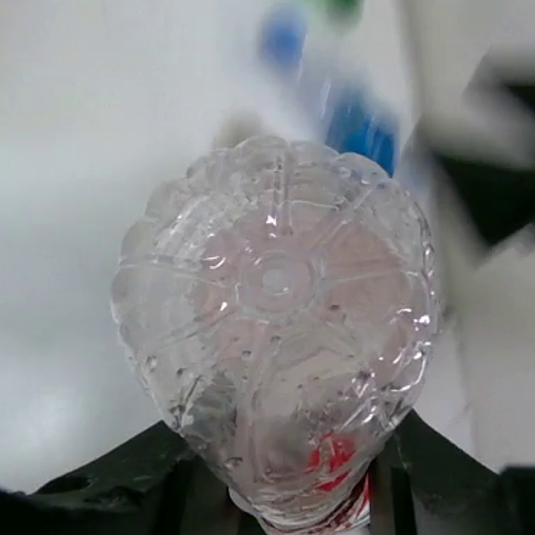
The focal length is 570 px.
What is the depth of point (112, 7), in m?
0.37
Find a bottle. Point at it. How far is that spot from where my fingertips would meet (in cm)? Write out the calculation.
Where the fingertips would meet: at (307, 385), depth ~ 14.9 cm
Bottle: at (354, 122), depth ~ 51.2 cm
Forward = object depth - fingertip depth = 51.2 - 14.9 = 36.3 cm
Right of the fingertips ~ 2.8 cm
Down from the fingertips ~ -19.7 cm
Distance = sqrt(forward**2 + right**2 + down**2) = sqrt(36.3**2 + 2.8**2 + (-19.7)**2) = 41.4 cm
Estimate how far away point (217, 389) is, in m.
0.10
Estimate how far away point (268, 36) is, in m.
0.46
